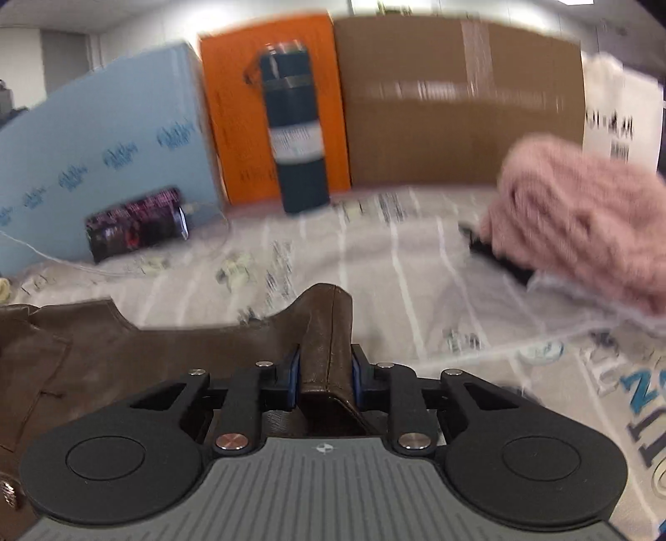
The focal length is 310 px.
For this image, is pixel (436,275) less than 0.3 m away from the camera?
yes
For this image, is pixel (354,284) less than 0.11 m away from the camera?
no
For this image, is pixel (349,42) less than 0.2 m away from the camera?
no
